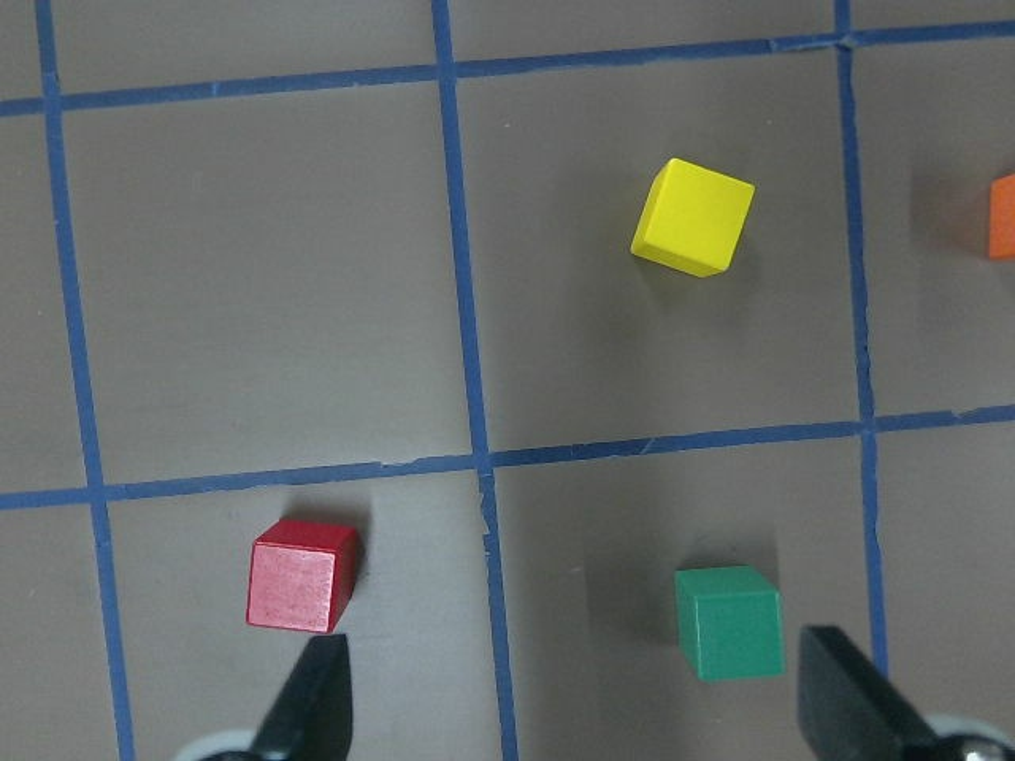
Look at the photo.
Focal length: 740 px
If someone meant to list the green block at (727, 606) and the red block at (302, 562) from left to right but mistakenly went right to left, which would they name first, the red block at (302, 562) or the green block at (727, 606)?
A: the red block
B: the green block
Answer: B
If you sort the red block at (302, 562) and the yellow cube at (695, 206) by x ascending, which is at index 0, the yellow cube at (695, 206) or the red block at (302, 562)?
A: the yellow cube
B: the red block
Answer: B
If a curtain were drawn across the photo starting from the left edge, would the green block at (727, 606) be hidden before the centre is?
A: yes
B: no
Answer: B
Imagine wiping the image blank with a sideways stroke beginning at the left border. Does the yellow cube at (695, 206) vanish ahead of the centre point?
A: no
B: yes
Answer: A
